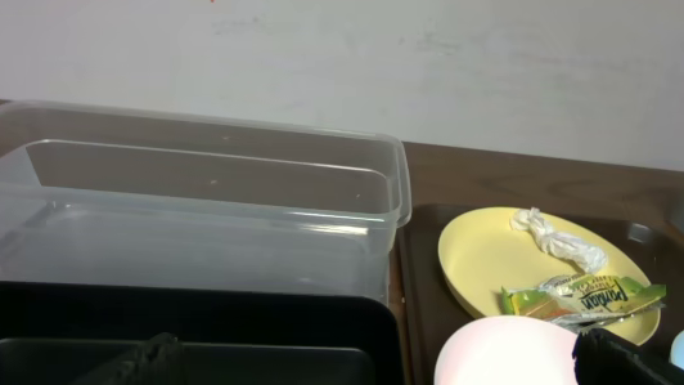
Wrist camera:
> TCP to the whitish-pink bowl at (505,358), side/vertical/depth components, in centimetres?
8.4 cm right, 13.7 cm down, 13.0 cm forward
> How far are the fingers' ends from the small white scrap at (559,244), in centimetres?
35.3 cm
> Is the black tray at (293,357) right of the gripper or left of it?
left
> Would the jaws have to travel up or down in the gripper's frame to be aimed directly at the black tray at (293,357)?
down
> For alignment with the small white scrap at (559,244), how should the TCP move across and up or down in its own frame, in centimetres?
17.5 cm right, 13.8 cm down
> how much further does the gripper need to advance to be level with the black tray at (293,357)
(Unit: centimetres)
13.7 cm
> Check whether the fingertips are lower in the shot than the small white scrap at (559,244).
yes
